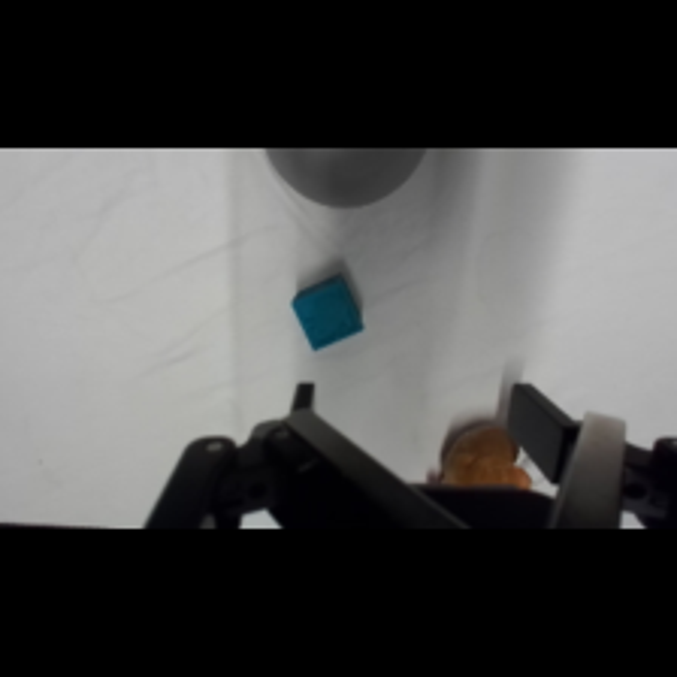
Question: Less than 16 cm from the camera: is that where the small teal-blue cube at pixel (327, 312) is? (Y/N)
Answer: N.

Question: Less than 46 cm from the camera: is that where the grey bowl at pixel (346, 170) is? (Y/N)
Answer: Y.

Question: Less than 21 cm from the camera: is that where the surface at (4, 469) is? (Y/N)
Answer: N.

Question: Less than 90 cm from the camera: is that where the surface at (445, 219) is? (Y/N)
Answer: Y.

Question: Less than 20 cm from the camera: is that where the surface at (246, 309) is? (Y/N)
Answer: N.

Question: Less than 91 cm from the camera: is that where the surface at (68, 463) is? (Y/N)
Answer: Y.

